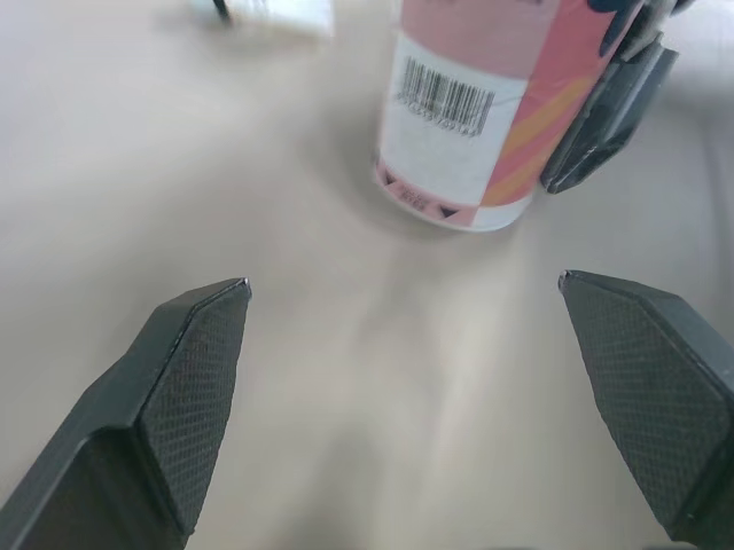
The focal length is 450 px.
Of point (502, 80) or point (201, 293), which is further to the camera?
point (502, 80)

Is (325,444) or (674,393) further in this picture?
(325,444)

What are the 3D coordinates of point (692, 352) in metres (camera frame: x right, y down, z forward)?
(0.045, 0.011, 0.062)

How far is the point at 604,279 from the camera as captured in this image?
89 mm

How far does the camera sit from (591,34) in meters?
0.111

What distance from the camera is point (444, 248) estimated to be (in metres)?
0.174

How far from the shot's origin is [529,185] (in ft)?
0.508

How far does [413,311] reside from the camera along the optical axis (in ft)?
0.507

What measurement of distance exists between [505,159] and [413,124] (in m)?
0.031

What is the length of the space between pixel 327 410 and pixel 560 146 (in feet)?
0.394

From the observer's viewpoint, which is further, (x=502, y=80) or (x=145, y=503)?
(x=502, y=80)

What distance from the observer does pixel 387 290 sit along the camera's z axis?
0.159 meters

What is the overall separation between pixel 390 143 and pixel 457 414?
9.0cm

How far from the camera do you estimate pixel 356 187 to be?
7.41 inches

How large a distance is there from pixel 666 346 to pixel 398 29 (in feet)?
0.361

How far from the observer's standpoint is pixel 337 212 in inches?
7.04

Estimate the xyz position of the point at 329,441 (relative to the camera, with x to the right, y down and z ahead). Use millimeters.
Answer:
(-10, 45, 122)
